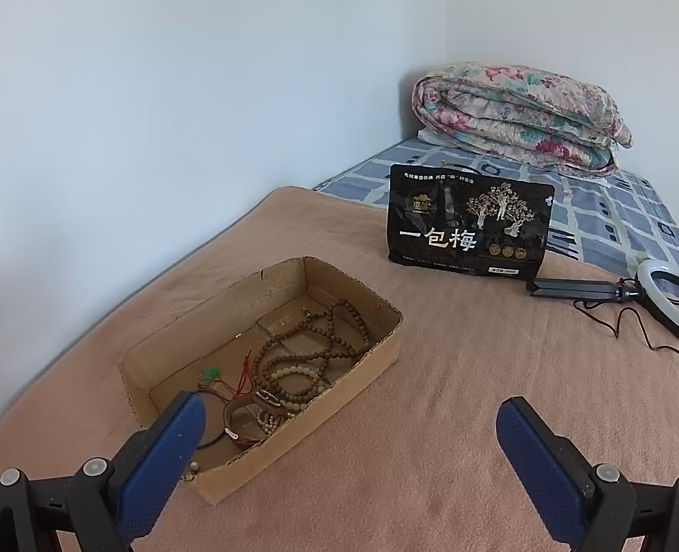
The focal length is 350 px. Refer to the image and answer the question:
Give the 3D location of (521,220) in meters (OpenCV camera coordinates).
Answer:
(0.253, -0.080, 0.442)

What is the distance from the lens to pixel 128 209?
0.454 meters

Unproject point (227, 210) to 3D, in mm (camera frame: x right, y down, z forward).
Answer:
(-210, -124, 632)

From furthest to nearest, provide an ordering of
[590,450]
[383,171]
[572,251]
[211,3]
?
[383,171], [572,251], [211,3], [590,450]

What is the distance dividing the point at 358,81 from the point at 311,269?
67.2 cm

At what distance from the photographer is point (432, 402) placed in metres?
0.327

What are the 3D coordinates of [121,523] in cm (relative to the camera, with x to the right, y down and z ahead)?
(-4.8, 5.3, 5.2)

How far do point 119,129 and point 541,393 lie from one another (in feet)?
2.063

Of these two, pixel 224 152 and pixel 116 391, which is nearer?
pixel 116 391

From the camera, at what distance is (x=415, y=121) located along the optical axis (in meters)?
1.239

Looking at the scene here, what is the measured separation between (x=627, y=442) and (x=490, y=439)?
0.552ft

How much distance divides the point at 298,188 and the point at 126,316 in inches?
17.06

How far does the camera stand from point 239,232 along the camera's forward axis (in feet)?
2.024

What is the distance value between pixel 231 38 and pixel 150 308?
18.36 inches

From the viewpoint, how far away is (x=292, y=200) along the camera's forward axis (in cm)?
69.1

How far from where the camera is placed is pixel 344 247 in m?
0.567

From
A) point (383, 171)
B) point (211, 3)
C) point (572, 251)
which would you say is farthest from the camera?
point (383, 171)

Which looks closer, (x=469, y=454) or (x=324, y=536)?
(x=324, y=536)

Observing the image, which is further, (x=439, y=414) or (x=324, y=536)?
(x=439, y=414)

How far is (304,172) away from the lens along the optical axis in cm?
79.5

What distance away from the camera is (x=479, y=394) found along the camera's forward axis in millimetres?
329

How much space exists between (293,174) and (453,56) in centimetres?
110.9

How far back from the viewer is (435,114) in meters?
1.048
